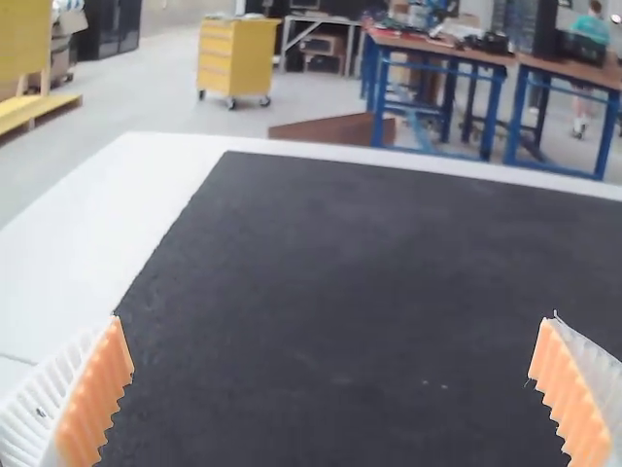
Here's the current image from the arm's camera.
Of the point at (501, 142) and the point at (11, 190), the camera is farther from the point at (501, 142).
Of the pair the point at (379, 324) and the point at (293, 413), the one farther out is the point at (379, 324).
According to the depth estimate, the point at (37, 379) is 3.8 inches from the camera.
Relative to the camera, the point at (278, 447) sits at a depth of 13.7 inches.
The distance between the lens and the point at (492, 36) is 112.7 inches.
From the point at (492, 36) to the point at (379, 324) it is 111.8 inches.
